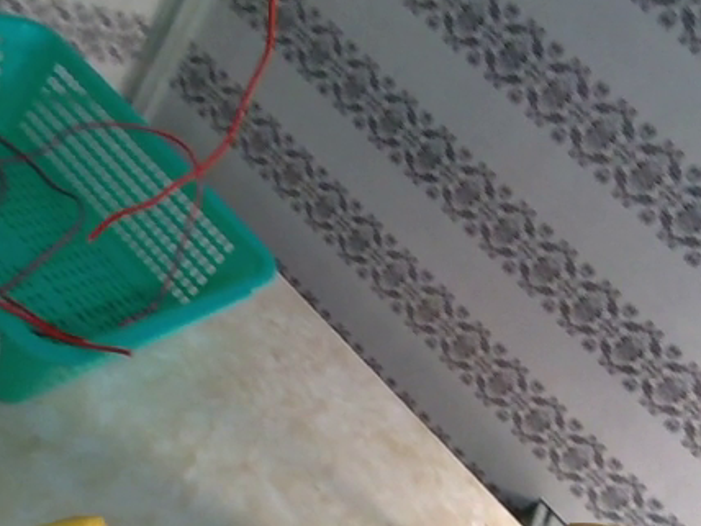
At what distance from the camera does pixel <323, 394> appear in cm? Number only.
65.0
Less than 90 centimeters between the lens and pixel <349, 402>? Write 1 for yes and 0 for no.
1
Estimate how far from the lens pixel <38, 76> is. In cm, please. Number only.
62.3
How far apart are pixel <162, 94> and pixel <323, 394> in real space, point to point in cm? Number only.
47.7
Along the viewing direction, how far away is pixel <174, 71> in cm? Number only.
85.8
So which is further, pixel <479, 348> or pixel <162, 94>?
pixel <162, 94>
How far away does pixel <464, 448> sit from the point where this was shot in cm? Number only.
78.4
